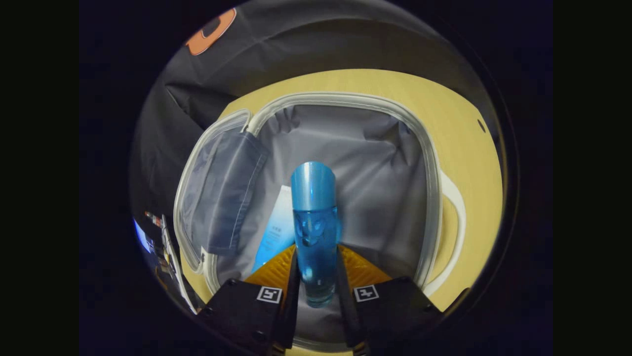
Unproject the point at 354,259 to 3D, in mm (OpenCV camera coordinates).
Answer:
(32, 56, 111)

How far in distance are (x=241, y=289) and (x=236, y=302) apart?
0.012 meters

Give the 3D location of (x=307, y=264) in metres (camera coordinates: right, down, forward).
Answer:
(-0.004, 0.060, 0.110)

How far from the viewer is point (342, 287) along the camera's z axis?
0.262ft

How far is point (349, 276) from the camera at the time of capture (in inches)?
3.58

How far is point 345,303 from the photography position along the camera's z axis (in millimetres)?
64

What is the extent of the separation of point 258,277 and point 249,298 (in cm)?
2.7

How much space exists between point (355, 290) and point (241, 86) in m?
0.674

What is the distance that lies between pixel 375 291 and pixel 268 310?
55 millimetres

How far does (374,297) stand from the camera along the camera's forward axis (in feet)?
0.204

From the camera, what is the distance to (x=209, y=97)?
40.2 centimetres

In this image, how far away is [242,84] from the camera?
419mm

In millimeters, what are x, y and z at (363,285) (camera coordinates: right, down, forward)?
(30, 62, 79)

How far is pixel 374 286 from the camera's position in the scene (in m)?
0.071

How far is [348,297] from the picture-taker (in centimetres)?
6.8

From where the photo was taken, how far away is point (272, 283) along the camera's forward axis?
0.275ft
